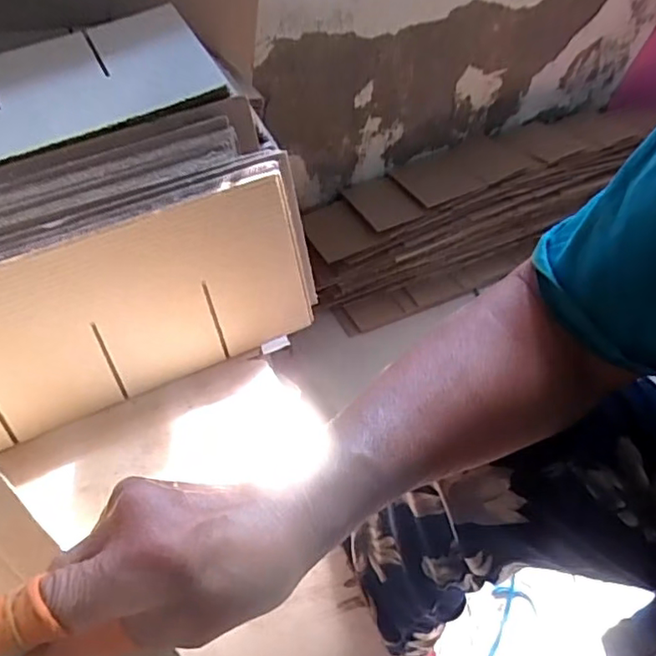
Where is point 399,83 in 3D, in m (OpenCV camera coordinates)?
(0.107, -0.366, 0.949)

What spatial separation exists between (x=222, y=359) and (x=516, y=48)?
779 mm

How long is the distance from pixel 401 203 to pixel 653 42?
53.3 centimetres

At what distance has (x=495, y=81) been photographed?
1032 millimetres

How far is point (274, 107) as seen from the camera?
33.20 inches

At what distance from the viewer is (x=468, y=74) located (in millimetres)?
1002

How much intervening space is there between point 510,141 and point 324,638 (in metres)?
1.001

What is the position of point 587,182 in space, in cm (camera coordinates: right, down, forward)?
(43.7, -23.8, 104.5)

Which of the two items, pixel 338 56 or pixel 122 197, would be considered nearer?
pixel 122 197

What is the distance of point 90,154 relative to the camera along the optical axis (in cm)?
46.5

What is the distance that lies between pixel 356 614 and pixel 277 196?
31.9 cm

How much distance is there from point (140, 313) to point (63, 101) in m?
0.192

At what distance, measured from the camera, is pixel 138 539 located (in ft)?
0.632

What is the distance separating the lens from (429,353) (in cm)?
31.4

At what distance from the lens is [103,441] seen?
457mm

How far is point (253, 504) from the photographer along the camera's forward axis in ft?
0.793

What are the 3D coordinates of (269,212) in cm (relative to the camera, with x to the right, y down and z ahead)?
(-4.8, -8.9, 48.1)

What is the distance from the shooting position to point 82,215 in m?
0.436

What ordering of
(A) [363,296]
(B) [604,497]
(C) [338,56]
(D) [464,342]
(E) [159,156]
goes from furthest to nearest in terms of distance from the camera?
1. (A) [363,296]
2. (C) [338,56]
3. (E) [159,156]
4. (B) [604,497]
5. (D) [464,342]

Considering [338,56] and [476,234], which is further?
[476,234]

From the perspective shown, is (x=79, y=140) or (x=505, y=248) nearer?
(x=79, y=140)

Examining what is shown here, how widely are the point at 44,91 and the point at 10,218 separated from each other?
0.132m

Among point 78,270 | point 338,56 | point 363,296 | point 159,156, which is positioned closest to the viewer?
point 78,270
